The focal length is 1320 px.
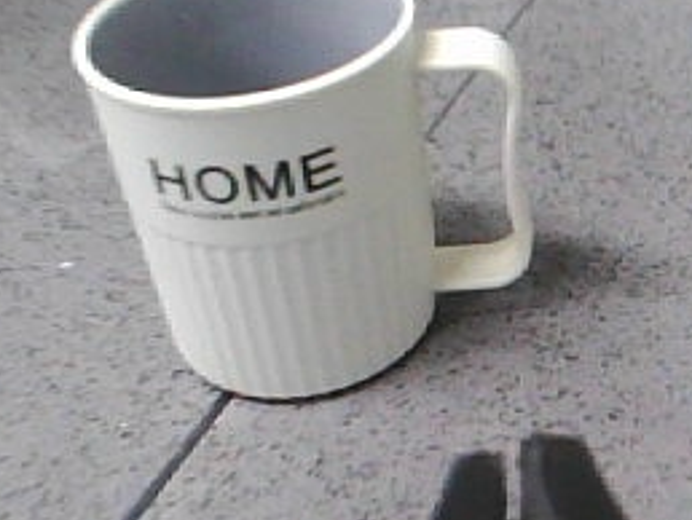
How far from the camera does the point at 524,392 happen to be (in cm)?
34.8

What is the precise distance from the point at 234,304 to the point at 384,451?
5.3 cm

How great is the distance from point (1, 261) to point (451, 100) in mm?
159

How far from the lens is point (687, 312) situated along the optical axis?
1.189 ft

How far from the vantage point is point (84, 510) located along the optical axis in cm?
34.0

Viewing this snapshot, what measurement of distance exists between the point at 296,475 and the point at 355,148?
0.280 feet

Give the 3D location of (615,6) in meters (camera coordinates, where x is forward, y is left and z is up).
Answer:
(0.508, -0.106, 0.100)

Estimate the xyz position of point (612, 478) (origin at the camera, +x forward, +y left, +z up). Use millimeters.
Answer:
(320, -65, -53)

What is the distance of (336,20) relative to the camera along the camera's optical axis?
35.0 cm

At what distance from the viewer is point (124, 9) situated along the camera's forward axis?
339 millimetres

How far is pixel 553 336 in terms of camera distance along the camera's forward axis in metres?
0.363

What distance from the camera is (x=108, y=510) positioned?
0.338 metres

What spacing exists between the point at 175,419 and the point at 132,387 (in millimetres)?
20

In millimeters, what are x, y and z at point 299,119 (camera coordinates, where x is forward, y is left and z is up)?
(299, 10, 32)

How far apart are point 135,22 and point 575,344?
0.144m

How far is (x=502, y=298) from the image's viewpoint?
0.379 meters

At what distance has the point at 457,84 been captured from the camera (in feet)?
1.566
